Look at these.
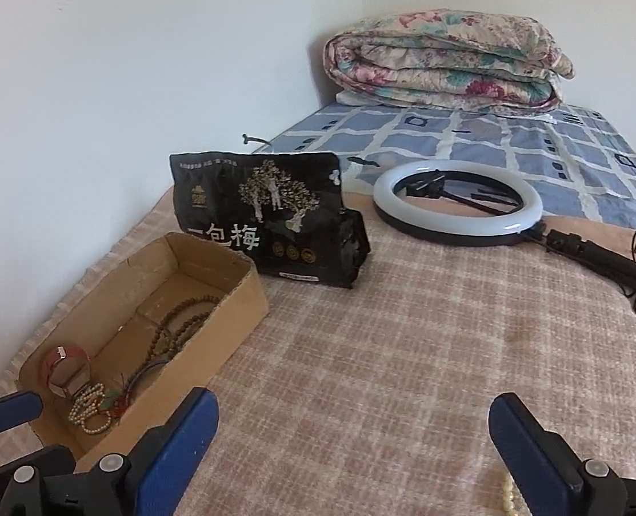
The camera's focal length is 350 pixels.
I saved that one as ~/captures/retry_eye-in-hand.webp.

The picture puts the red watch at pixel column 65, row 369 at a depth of 11.4 inches.
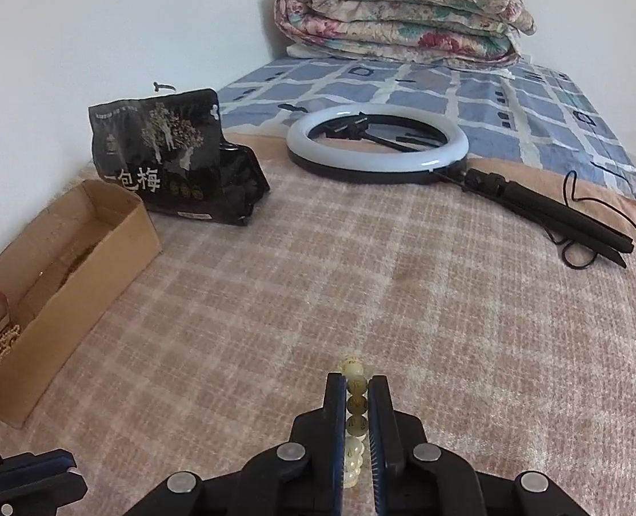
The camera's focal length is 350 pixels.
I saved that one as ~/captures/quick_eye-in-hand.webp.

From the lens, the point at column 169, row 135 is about 12.9 inches away.
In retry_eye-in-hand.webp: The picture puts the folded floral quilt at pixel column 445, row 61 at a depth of 34.2 inches.
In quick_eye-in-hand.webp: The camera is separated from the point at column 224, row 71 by 33.9 inches.
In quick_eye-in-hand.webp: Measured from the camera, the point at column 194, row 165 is 13.1 inches away.
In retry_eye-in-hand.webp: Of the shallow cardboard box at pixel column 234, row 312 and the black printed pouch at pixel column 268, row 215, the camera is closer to the shallow cardboard box.
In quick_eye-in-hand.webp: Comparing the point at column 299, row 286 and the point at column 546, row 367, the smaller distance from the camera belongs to the point at column 546, row 367.
